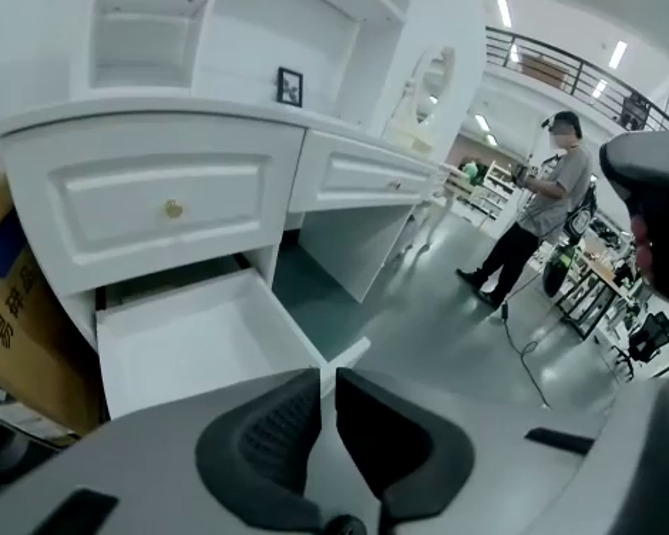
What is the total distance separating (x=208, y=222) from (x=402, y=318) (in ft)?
3.745

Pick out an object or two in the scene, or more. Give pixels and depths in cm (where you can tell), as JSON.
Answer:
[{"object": "person", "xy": [537, 224]}, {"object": "small knob", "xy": [174, 208], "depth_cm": 24.0}]

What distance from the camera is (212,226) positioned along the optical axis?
0.302 meters

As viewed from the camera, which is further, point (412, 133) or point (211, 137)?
point (412, 133)

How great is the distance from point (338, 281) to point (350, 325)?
29.3 cm

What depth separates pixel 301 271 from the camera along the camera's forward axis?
1227 mm

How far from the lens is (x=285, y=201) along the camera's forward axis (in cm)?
36.7

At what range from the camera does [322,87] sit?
834mm

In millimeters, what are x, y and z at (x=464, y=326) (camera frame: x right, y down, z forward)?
(896, 407, 1347)

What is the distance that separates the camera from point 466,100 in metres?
1.762

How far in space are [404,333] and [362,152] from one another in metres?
0.984

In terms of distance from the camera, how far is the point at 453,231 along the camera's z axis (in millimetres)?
3043

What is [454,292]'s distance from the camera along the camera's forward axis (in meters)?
1.650

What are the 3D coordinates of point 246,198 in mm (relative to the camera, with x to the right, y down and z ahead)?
(-135, -107, 312)

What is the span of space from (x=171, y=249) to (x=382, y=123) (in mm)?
1461

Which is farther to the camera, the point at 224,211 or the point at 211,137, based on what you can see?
the point at 224,211

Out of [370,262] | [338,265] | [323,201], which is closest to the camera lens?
[323,201]

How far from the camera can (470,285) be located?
1865mm
